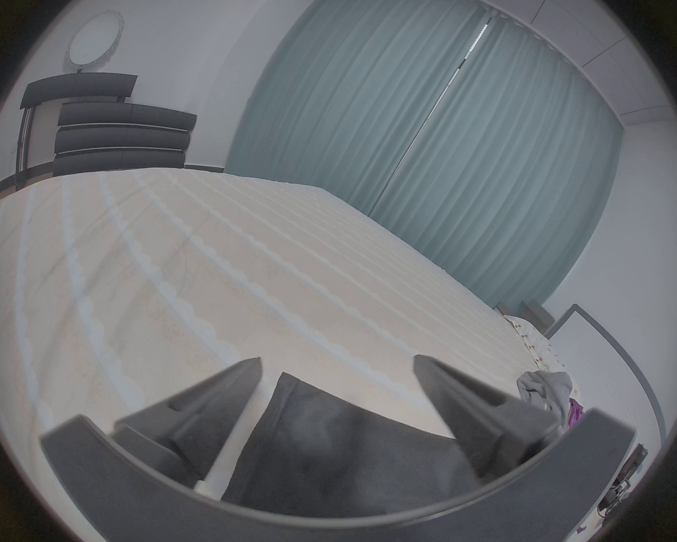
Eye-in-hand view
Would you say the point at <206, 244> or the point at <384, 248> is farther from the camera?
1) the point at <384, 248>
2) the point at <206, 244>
1) the point at <384, 248>

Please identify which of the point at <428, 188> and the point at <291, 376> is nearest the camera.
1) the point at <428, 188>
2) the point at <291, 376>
2) the point at <291, 376>

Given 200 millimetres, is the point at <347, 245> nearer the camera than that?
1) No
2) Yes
1) No

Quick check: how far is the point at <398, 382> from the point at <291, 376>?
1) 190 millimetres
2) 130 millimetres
2) 130 millimetres

